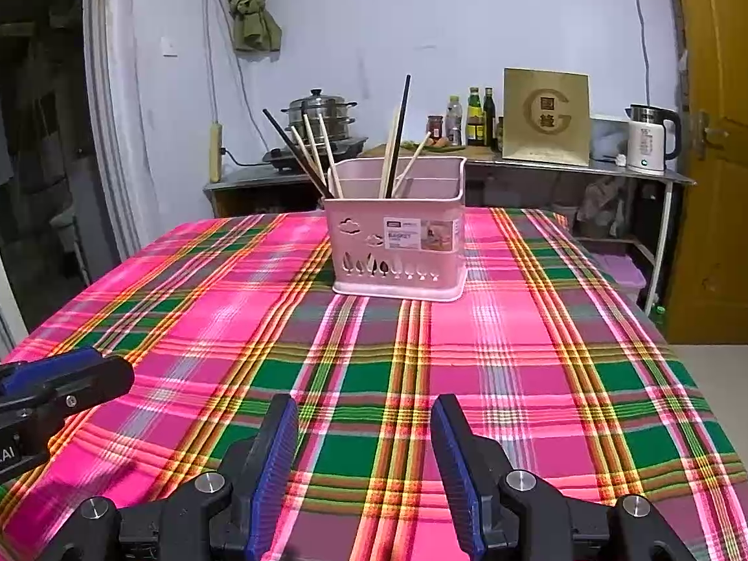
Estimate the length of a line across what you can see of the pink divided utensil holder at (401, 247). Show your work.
Actual size ≈ 14.2 cm
Edges: (328, 230), (463, 228)
Size in the image = √((463 − 328)² + (230 − 228)²) = 135 px
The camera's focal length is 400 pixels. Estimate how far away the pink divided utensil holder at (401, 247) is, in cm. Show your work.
Depth = focal length × actual size / size in the image = 400 × 14.2 / 135 = 42.1 cm
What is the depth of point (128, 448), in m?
0.251
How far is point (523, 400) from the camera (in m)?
0.270
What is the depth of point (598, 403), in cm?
25.3
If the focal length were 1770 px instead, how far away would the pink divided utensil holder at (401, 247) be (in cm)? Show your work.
Depth = focal length × actual size / size in the image = 1770 × 14.2 / 135 = 186.2 cm
